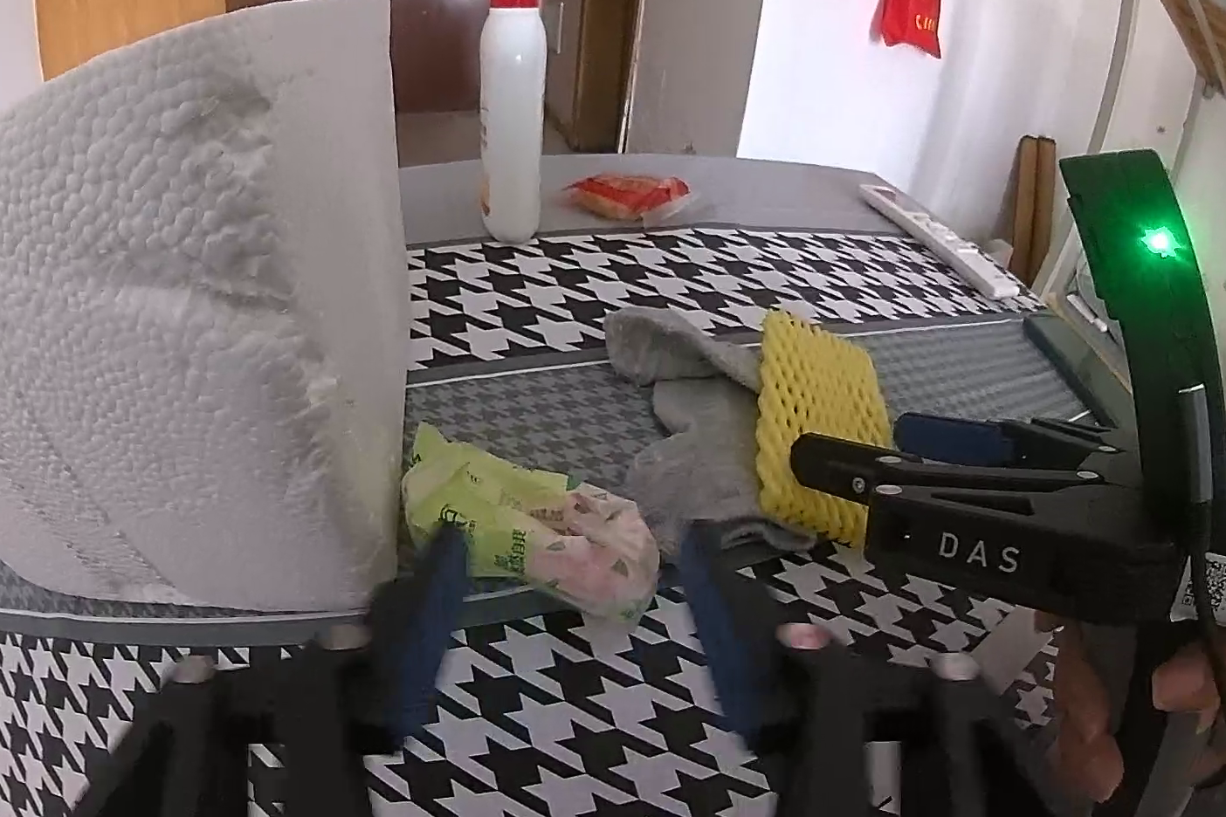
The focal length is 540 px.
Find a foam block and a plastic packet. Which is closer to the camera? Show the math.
Foam block: pixel (138, 301), depth ≈ 6.8 cm
Plastic packet: pixel (584, 545), depth ≈ 14.3 cm
Depths: 6.8 < 14.3
Closer to the camera: foam block
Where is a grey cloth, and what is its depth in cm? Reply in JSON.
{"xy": [696, 474], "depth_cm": 18.8}
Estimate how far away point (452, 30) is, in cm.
292.9
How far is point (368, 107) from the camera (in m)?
0.145
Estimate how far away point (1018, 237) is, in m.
1.573
